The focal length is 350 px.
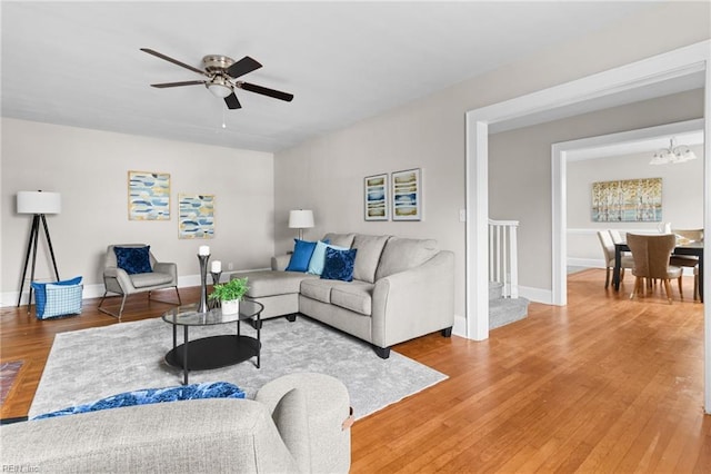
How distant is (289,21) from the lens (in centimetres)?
240

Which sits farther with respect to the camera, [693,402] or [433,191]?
[433,191]

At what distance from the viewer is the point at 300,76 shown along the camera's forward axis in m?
3.30

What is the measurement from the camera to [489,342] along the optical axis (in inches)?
127

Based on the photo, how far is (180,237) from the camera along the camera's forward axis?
5.96 meters

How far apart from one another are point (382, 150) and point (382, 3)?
2.24 meters

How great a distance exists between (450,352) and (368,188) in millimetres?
2393

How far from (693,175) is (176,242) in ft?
31.9

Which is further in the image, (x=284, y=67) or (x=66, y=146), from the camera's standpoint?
(x=66, y=146)

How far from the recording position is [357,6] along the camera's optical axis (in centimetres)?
223

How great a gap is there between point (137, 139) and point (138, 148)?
14cm

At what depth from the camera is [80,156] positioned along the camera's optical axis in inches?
199

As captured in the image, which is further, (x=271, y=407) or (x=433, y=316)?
(x=433, y=316)

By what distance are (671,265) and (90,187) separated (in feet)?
28.1

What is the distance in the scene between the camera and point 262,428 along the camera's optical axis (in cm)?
61

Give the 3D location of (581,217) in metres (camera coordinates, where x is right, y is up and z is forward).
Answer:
(5.46, 0.47, 8.42)

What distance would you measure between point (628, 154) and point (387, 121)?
256 inches

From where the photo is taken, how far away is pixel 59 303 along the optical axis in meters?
4.01

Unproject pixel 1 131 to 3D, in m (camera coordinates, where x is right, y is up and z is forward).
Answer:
(-4.63, 1.37, 4.57)

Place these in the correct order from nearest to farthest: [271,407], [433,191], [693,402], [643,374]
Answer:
[271,407] → [693,402] → [643,374] → [433,191]

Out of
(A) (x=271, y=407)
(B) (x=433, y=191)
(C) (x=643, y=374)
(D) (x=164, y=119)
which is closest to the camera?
(A) (x=271, y=407)

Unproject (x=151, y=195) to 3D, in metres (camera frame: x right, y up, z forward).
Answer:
(-3.30, 0.68, 5.66)

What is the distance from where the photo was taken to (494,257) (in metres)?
4.85
